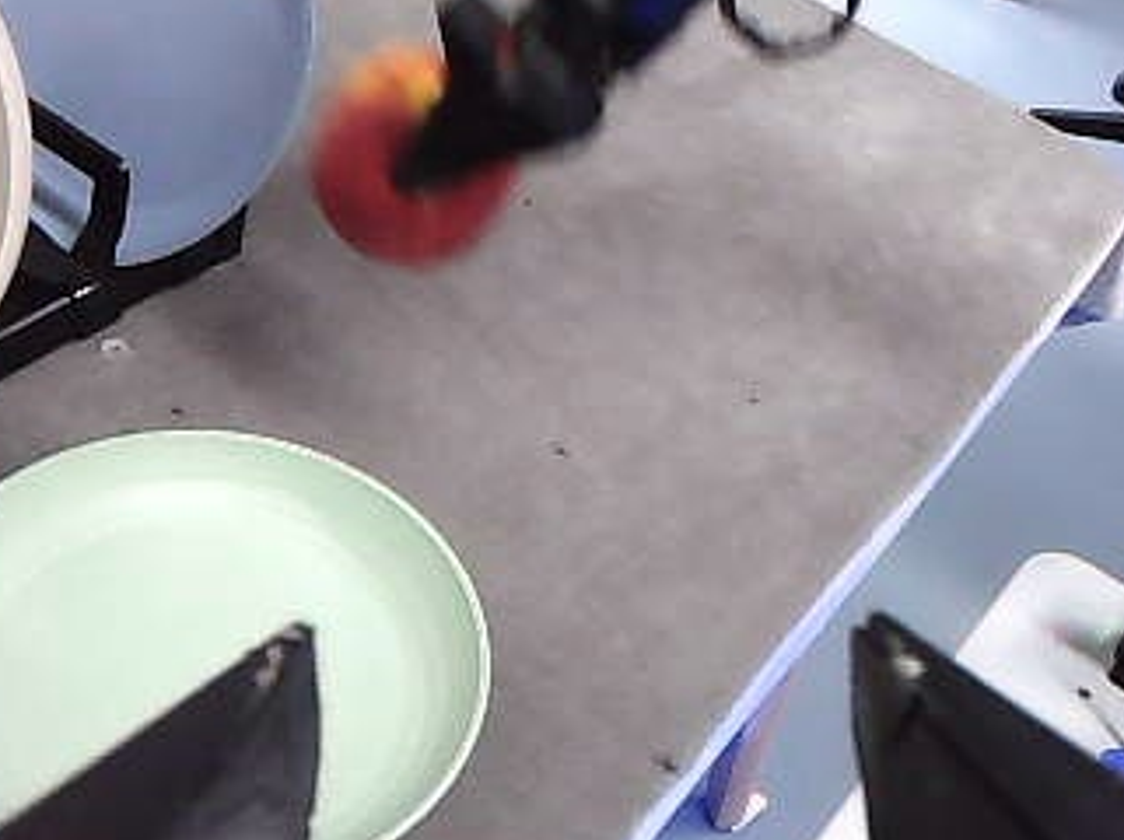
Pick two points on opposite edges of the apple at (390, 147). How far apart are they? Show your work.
Actual span: about 7.6 cm
Edge pixels: (343, 78), (461, 251)
Apparent span = sqrt((461 - 343)^2 + (251 - 78)^2) = 209 px
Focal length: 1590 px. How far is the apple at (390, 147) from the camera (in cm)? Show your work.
Depth = focal length * actual span / apparent span = 1590 * 7.6 / 209 = 57.8 cm
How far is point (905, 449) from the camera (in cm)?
76.4
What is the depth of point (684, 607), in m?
0.653
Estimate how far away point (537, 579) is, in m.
0.646
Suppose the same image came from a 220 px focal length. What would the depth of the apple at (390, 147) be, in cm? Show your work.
Depth = focal length * actual span / apparent span = 220 * 7.6 / 209 = 8.0 cm
